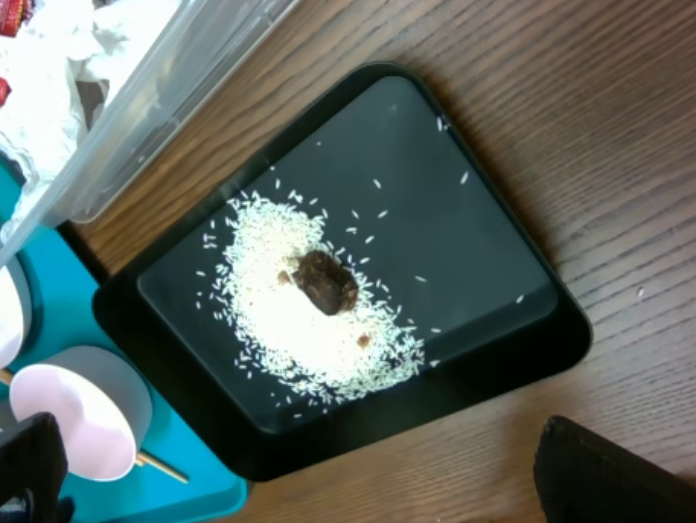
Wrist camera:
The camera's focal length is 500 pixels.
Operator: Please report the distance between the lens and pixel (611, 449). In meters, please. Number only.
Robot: 0.081
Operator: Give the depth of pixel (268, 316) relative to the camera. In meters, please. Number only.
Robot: 0.342
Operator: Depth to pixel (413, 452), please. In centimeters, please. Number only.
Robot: 37.2
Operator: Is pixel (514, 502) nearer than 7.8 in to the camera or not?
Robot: No.
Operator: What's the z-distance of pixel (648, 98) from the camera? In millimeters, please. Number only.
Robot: 244
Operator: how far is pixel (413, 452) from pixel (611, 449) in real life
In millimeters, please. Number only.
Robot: 311
